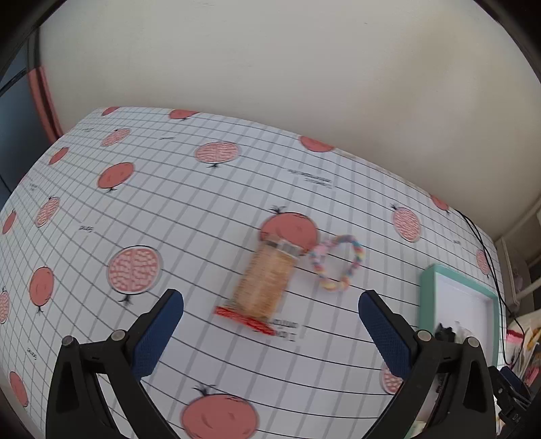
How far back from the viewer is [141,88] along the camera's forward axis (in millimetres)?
404

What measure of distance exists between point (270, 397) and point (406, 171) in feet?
1.591

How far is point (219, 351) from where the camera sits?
6.53 inches

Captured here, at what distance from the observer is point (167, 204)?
0.805 ft

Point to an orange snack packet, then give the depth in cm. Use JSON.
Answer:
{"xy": [265, 285], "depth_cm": 18.2}

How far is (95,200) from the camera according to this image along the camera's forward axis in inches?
9.19

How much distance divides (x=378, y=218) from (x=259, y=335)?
0.230 metres

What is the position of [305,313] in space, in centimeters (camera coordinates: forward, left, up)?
(19.5, -3.6, -8.2)

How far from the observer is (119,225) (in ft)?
0.719

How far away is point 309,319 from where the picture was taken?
193 mm

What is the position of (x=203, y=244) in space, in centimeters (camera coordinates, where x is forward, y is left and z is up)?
(22.3, 7.3, -1.4)

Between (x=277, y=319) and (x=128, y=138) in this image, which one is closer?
(x=277, y=319)

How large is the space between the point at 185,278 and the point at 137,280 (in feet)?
0.188

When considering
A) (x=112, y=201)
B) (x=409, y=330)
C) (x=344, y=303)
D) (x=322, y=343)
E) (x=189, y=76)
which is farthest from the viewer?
(x=189, y=76)

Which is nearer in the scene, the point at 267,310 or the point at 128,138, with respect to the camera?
the point at 267,310

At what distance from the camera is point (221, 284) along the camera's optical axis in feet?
0.661

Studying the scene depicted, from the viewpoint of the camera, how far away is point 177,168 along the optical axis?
0.927 feet

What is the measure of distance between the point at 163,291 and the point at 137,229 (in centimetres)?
9.1

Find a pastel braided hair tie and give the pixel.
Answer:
[338,267]
